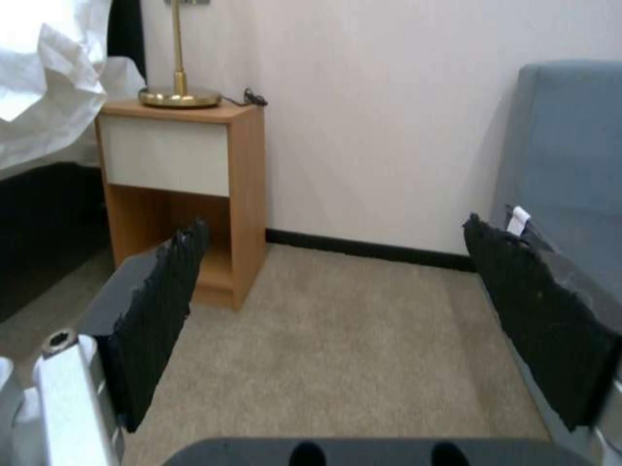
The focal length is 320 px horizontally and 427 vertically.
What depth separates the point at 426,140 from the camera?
3.636ft

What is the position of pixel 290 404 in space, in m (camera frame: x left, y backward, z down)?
(0.053, -0.725, 0.290)

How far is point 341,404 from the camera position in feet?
2.399

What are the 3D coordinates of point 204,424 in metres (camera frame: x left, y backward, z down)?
(0.234, -0.675, 0.304)

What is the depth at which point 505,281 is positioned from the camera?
4.04 inches

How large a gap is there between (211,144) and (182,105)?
12.3 cm

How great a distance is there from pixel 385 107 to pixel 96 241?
3.584 ft

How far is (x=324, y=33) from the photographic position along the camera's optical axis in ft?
3.518

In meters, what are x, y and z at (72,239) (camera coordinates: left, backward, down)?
(0.795, -1.033, 0.010)

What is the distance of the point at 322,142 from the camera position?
116.5 centimetres

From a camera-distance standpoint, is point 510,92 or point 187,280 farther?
point 510,92

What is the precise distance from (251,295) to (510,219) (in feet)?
2.557

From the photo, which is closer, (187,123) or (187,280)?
(187,280)

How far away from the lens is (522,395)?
77.6 cm

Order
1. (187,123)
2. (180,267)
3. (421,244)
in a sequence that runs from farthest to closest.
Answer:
(421,244) → (187,123) → (180,267)

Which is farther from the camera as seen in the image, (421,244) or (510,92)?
(421,244)

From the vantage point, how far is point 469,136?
3.550 feet

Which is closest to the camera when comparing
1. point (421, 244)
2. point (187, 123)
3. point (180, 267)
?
point (180, 267)

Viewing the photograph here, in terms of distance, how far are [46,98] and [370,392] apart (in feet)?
2.875

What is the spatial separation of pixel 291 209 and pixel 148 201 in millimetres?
510

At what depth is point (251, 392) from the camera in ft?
2.443

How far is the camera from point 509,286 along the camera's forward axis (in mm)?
101
